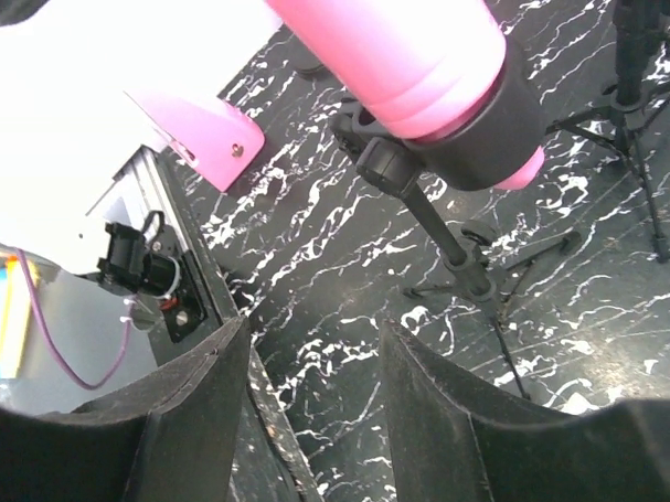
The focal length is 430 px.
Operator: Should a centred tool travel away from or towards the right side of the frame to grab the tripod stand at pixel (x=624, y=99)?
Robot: towards
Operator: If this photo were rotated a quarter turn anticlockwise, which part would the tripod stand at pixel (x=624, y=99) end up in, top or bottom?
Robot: top
